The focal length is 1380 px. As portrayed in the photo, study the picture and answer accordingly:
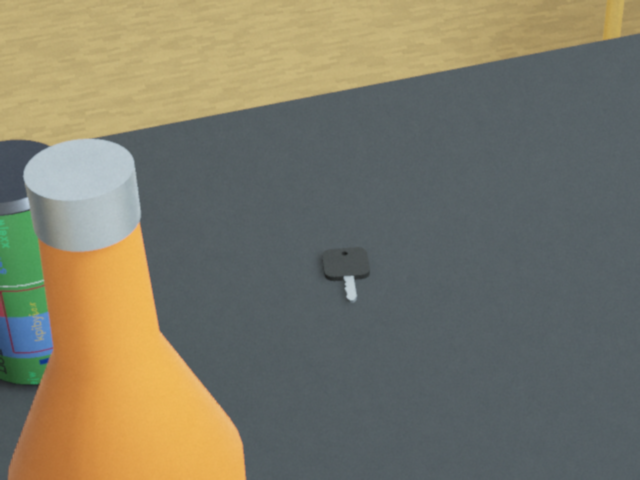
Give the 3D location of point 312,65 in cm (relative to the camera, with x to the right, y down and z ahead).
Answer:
(-1.5, -35.1, 276.6)

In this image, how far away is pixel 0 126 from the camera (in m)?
2.614

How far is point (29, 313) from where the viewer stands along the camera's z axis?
714 mm

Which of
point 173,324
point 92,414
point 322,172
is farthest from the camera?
point 322,172

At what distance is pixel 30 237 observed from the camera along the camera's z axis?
27.07 inches

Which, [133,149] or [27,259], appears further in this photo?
[133,149]

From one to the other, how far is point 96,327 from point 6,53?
2551 millimetres

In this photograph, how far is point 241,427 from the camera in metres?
0.719

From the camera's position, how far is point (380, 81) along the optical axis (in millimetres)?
2708

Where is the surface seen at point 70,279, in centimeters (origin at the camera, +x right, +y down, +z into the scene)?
(-6.9, 1.1, 38.2)

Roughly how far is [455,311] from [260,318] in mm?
112

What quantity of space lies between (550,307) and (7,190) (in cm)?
31.3

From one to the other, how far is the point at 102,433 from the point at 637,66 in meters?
0.694

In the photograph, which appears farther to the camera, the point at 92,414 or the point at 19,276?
the point at 19,276

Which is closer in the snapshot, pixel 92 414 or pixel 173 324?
pixel 92 414

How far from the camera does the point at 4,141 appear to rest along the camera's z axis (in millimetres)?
721

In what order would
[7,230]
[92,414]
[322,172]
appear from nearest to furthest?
[92,414] < [7,230] < [322,172]

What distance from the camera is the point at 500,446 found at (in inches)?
27.69

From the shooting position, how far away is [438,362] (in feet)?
2.479

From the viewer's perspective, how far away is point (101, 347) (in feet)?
1.295

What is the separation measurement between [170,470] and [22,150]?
339mm

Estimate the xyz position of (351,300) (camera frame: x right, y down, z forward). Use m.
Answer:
(0.018, 0.035, 0.796)

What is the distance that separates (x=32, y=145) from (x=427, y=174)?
28.7 cm
